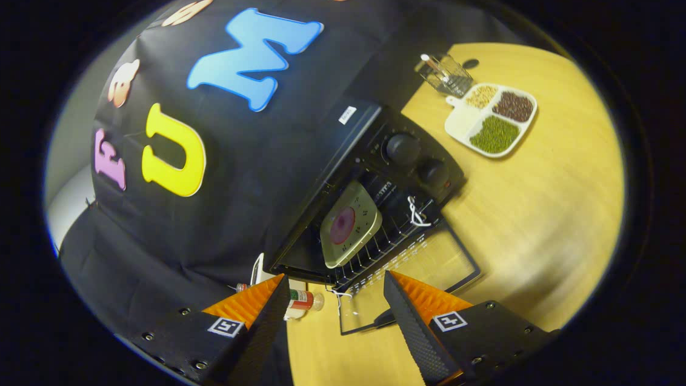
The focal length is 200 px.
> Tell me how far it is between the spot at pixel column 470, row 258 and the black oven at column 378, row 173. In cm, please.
The black oven at column 378, row 173 lies at a distance from the spot at pixel column 470, row 258 of about 15.2 cm.
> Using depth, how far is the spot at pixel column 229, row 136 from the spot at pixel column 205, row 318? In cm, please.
Straight-line distance, the spot at pixel column 229, row 136 to the spot at pixel column 205, row 318: 60.5 cm.
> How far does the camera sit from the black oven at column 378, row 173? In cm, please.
The distance between the camera and the black oven at column 378, row 173 comes out to 21.3 cm.
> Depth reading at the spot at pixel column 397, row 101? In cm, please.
Measured from the camera, the spot at pixel column 397, row 101 is 48.2 cm away.
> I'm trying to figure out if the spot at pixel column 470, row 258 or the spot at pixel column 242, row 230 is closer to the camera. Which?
Looking at the spot at pixel column 470, row 258 and the spot at pixel column 242, row 230, what sits nearer the lens is the spot at pixel column 470, row 258.
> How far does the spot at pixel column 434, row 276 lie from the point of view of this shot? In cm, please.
The range from the camera to the spot at pixel column 434, row 276 is 21.9 cm.
